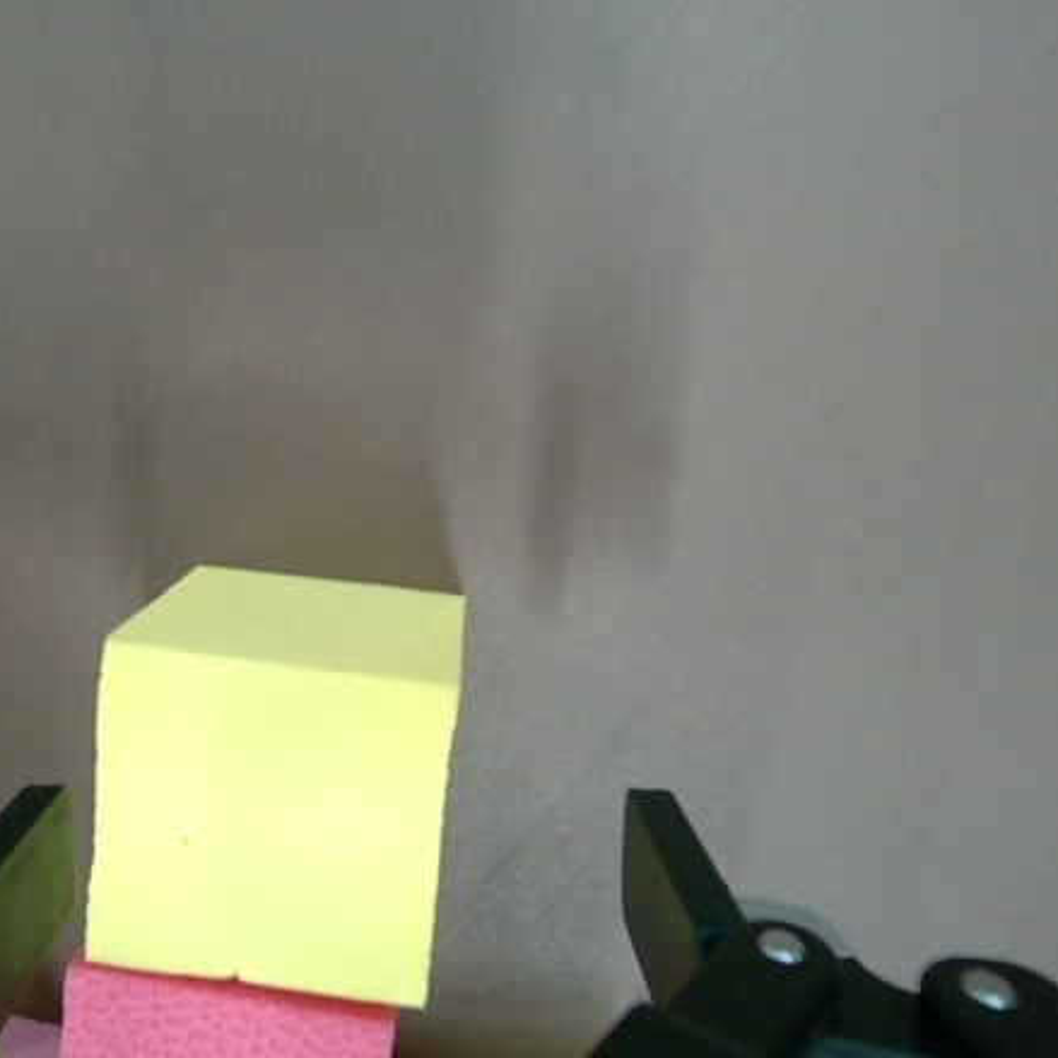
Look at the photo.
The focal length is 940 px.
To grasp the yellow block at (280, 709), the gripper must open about 5.8 cm.
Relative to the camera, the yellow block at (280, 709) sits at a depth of 15.5 cm.
